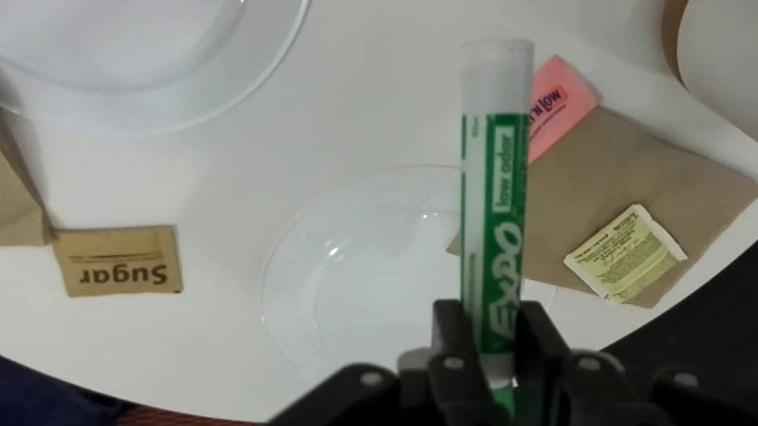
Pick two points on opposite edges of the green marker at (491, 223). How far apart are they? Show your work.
Real span ≈ 1.6 cm
Edge pixels: (461, 222), (523, 225)
Apparent span = √((523 − 461)² + (225 − 222)²) = 62 px
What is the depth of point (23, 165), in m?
0.286
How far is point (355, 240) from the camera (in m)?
0.336
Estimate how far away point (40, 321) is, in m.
0.344
